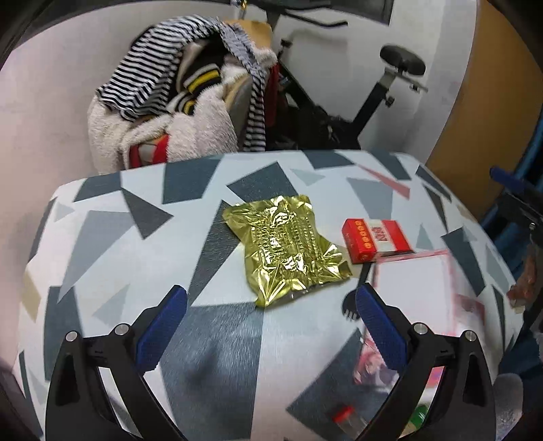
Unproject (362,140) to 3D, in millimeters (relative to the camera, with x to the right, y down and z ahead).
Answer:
(541, -497, 1065)

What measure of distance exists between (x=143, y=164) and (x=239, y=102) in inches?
12.98

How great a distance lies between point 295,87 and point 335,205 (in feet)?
2.576

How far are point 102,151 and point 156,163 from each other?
248mm

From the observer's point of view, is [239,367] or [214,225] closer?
[239,367]

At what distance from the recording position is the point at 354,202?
0.318 meters

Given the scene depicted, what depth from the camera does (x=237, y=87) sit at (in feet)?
1.333

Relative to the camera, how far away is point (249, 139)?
0.545 metres

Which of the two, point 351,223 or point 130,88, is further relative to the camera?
point 130,88

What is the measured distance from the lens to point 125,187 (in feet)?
0.944

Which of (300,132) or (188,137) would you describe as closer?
(188,137)

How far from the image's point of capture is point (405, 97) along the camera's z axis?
77.1cm

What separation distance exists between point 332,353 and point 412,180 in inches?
16.68

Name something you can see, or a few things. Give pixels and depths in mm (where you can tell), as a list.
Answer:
- foil wrapper (287, 249): 221 mm
- black spork (353, 301)
- clear bag (417, 288)
- red box (373, 239): 238 mm
- table (101, 237): 221 mm

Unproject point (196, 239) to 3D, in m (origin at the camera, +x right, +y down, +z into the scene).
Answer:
(-0.089, 0.017, 0.242)

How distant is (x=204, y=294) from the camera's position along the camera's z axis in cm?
20.0

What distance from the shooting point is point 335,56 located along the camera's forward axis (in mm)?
799

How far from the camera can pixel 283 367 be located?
0.527ft
